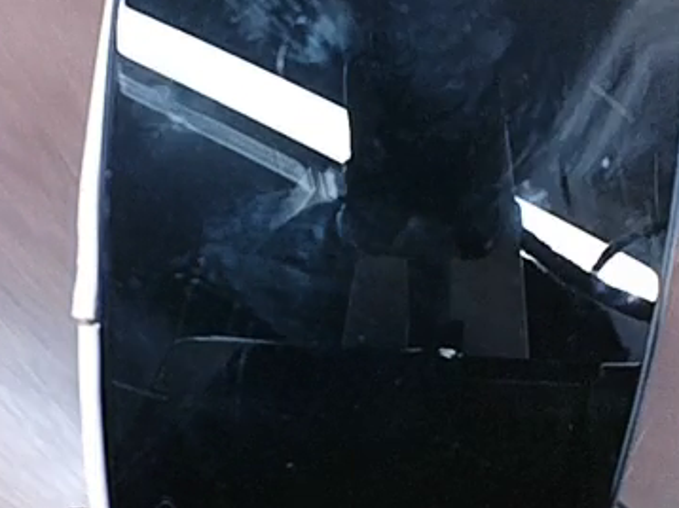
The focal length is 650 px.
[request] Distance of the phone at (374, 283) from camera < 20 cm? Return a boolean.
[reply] True
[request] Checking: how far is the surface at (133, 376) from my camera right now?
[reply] Estimated at 8 cm.
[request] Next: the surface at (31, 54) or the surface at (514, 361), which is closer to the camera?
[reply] Looks like the surface at (514, 361).
